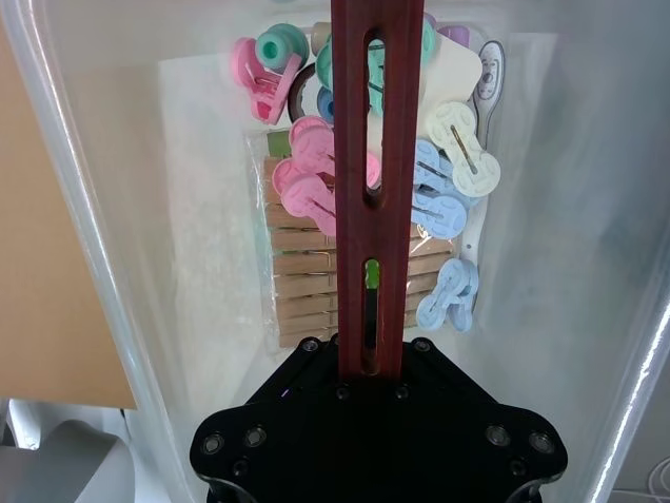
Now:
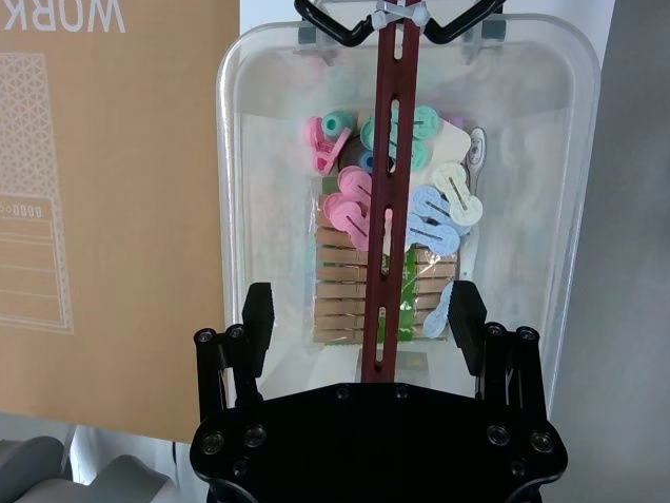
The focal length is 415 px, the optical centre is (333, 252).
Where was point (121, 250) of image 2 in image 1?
[39, 222]
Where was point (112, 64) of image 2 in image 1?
out of view
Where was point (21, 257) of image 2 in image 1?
out of view
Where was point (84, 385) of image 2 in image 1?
[15, 361]
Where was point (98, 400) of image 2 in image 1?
[33, 374]
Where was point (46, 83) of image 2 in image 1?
out of view
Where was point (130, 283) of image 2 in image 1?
[54, 257]
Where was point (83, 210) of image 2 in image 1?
out of view
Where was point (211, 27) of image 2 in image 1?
out of view
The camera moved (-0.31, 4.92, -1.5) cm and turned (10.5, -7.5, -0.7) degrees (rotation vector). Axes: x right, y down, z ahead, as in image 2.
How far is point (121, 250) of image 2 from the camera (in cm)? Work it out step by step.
Same point in image 1: (39, 222)
Lens distortion: small
With the camera's turn undone = (39, 222) rotated by (-10.5, 7.5, 0.7) degrees = (113, 295)
Shift in y = 295 − 250 = 45 px
Pixels from centre = 295 − 252 = 43 px
Depth = (focal length × move down − pixels from centre × move ahead) ÷ shift = (415 × 4.92 − 43 × (-1.5)) ÷ 45 = (2041.8 − (-64.5)) ÷ 45 = 2106.3 ÷ 45 = 46.8 cm
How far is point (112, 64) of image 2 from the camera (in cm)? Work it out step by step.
Same point in image 1: out of view, so can't triangulate
Estimated depth ≈ 41.8 cm
